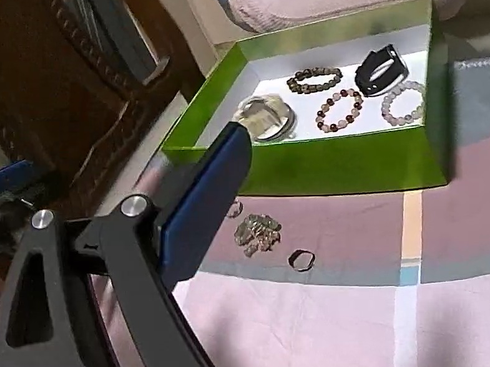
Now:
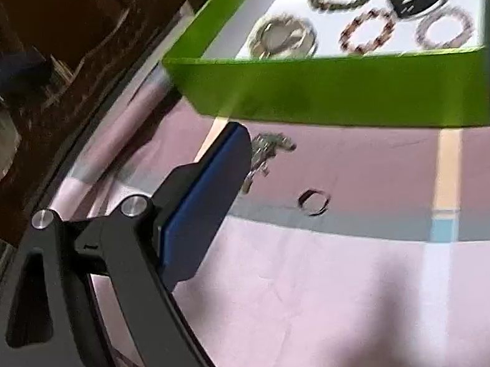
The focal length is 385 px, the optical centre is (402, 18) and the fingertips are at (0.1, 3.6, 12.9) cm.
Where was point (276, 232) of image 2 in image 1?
[273, 287]
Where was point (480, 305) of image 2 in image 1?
[444, 335]
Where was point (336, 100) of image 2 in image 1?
[316, 174]
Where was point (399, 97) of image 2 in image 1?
[364, 168]
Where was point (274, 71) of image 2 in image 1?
[261, 154]
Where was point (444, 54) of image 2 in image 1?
[403, 129]
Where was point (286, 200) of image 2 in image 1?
[280, 260]
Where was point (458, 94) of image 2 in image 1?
[417, 161]
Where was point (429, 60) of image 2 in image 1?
[391, 134]
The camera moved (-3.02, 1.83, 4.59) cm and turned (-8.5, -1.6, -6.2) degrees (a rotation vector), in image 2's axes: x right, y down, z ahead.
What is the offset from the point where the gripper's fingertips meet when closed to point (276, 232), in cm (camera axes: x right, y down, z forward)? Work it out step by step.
Same point in image 1: (273, 287)
Lens distortion: too large to triangulate
Estimated depth ≈ 22.0 cm
Right of the camera ≈ -8.5 cm
Down from the camera ≈ 14.4 cm
From the fingertips = (right, down, depth) - fingertips = (-8.5, 14.4, 22.0) - (0.1, 3.6, 12.9) = (-8.6, 10.8, 9.1) cm
Between the fingers? no
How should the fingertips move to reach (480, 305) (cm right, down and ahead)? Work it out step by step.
Same point in image 1: (444, 335)
Lens distortion: too large to triangulate
Estimated depth ≈ 15.9 cm
Right of the camera ≈ 4.1 cm
Down from the camera ≈ 15.3 cm
From the fingertips = (right, down, depth) - fingertips = (4.1, 15.3, 15.9) - (0.1, 3.6, 12.9) = (4.0, 11.7, 3.0) cm
Between the fingers? no
